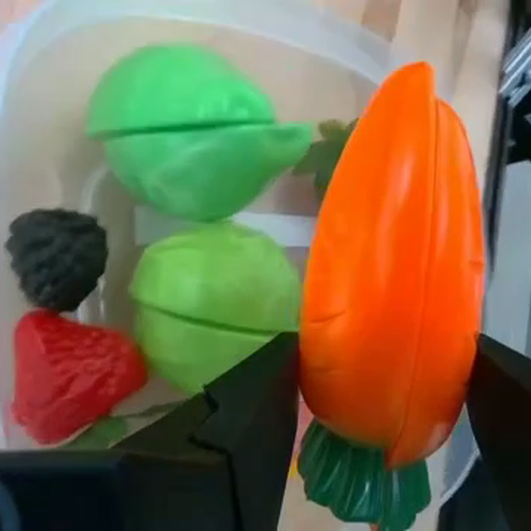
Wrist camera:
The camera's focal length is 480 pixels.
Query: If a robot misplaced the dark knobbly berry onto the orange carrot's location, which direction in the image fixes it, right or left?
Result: left
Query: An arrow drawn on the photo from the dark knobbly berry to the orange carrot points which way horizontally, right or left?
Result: right
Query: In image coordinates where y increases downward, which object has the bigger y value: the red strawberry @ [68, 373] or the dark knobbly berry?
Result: the red strawberry
